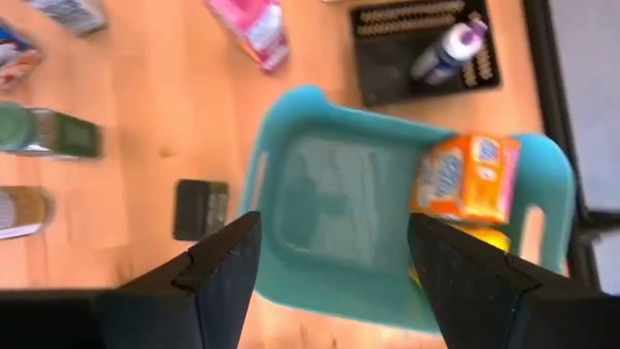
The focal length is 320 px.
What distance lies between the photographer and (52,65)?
37.4cm

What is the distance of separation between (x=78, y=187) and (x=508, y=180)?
17.67 inches

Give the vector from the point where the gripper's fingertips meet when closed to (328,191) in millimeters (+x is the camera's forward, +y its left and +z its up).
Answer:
(266, -14, -3)

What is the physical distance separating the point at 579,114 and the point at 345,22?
0.309 metres

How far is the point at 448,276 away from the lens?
8.2 centimetres

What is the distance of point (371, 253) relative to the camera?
1.215 feet

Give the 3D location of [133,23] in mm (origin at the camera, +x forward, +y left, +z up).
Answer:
(381, 213, 183)

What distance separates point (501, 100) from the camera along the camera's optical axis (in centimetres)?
39.1

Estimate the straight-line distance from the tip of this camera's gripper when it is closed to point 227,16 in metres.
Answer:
0.229

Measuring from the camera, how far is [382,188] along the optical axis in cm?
37.6

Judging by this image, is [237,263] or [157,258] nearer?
[237,263]

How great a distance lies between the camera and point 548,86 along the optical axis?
383mm

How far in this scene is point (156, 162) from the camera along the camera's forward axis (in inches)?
14.68

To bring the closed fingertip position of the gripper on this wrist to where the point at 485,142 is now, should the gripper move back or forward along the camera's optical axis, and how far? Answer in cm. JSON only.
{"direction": "forward", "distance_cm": 14.9}

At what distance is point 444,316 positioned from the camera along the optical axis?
85 mm

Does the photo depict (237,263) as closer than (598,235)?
Yes

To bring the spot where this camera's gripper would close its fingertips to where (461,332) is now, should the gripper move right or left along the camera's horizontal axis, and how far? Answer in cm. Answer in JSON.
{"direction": "right", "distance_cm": 2.7}

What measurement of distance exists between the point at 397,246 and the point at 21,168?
0.453 metres

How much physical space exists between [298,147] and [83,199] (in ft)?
0.855

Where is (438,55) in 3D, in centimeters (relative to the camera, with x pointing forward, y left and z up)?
(32.0, -13.3, 12.0)

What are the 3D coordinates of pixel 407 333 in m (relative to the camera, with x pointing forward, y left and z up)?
(0.372, -0.118, -0.190)

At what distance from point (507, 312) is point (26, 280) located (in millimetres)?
481

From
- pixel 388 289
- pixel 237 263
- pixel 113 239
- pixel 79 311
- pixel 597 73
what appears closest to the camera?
pixel 79 311

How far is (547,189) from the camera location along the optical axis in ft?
0.922

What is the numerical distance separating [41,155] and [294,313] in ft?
1.026

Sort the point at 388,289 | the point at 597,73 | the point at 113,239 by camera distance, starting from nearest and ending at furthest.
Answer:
the point at 388,289, the point at 113,239, the point at 597,73
